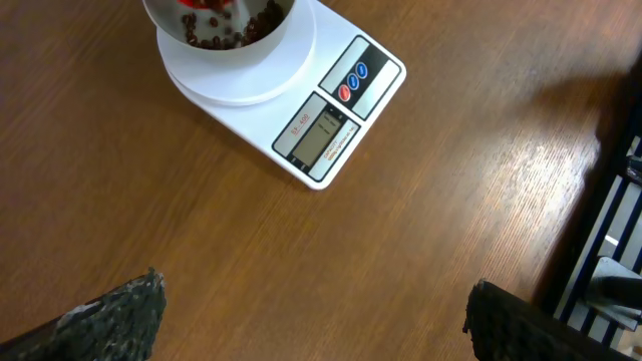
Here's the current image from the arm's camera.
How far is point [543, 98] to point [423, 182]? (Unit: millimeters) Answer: 160 mm.
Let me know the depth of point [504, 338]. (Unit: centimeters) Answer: 8.2 cm.
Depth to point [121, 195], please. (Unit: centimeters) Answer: 30.0 cm.
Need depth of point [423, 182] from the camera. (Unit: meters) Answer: 0.316 m.
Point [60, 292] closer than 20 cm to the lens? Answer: No.
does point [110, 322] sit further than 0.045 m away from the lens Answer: Yes.
